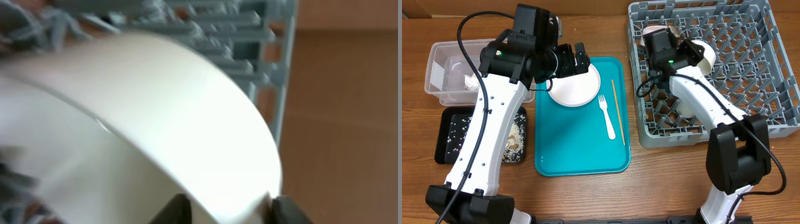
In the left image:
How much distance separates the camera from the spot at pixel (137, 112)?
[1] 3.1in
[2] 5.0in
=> [1] 3.1in
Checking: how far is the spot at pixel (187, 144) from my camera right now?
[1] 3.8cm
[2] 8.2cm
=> [2] 8.2cm
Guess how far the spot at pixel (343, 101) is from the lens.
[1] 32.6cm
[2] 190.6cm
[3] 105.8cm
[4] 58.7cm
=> [4] 58.7cm
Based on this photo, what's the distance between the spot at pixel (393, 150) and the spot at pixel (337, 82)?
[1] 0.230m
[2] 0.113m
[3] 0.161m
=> [3] 0.161m
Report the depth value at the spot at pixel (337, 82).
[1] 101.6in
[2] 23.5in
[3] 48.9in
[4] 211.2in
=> [2] 23.5in
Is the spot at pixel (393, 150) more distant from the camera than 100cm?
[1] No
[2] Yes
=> [1] No
